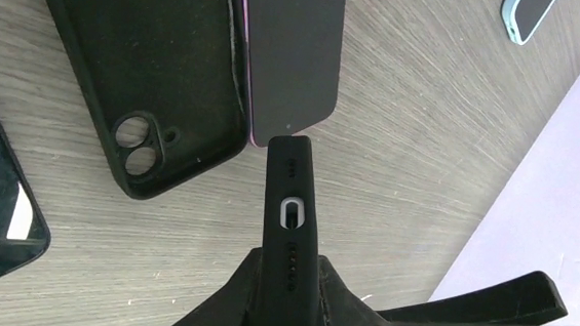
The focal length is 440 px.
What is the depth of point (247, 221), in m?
0.306
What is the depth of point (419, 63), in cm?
35.0
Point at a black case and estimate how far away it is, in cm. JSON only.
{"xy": [141, 8], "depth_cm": 17.6}
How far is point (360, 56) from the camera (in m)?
0.296
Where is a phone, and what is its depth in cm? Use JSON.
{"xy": [518, 19], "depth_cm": 41.1}
